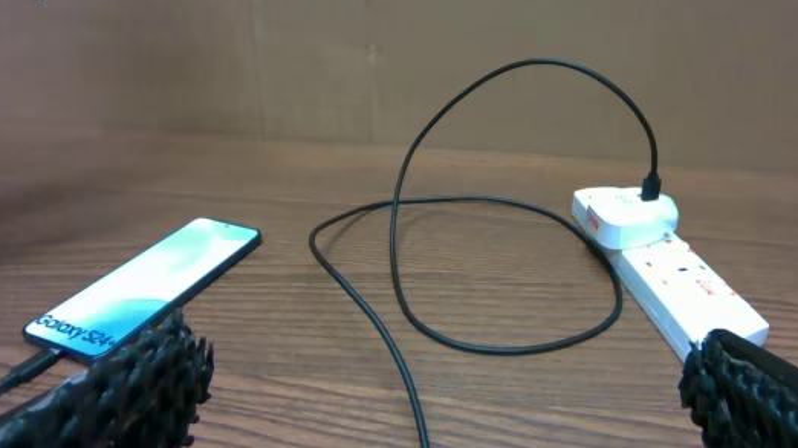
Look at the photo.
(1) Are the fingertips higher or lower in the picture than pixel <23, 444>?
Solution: The fingertips are higher in the picture.
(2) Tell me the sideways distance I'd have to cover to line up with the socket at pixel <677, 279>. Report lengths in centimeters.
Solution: Probably 16.1 cm to the right.
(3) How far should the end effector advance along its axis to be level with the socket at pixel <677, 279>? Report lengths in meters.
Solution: That'd be 0.230 m.
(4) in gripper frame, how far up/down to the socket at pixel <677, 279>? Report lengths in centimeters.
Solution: It's 15.5 cm down.
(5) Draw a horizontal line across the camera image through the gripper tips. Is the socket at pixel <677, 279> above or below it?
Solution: In the camera image, the socket at pixel <677, 279> is above the gripper tips.
